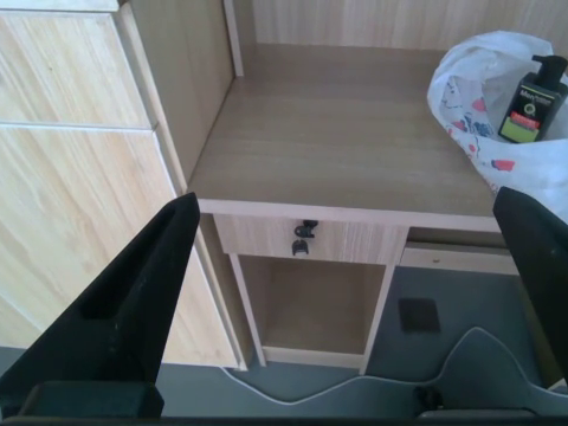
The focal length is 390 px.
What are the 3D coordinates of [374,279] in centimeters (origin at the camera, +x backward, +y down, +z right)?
(-78.5, 14.0, 18.8)

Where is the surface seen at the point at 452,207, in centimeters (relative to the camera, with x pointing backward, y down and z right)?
(-51.1, -0.6, 22.9)

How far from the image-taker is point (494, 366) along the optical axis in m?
0.99

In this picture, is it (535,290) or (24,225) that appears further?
(24,225)

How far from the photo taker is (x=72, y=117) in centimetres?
46.2

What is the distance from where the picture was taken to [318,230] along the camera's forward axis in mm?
564

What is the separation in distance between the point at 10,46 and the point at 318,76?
474mm

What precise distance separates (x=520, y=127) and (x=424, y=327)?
0.67 m

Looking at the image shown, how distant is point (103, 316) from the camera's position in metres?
0.09

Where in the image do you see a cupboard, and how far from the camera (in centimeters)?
(49, 213), 59.1 centimeters

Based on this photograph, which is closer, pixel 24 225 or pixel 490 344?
pixel 24 225

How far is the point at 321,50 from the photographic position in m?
0.78

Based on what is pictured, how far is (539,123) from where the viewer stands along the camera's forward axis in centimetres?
55.0

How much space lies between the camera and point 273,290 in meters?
1.03

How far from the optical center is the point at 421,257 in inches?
23.37

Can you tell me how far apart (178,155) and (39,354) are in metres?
0.46

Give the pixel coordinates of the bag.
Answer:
(534, 173)

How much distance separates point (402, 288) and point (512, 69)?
691 millimetres

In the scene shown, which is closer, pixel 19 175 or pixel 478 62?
pixel 19 175
